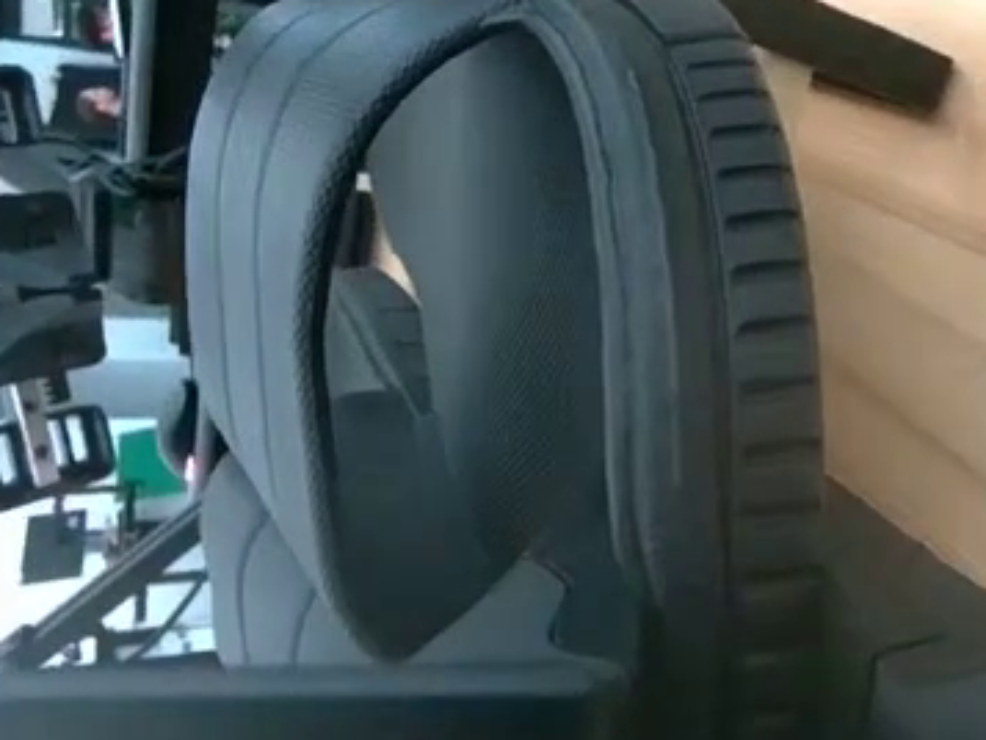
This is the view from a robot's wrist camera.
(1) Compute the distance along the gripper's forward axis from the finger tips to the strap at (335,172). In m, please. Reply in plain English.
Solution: The strap at (335,172) lies ahead of the gripper tips, along the gripper axis, by 0.008 metres.
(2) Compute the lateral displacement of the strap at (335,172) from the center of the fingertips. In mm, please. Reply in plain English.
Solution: Compared with the fingertips, the strap at (335,172) sits off to the side by 43 millimetres to the left.
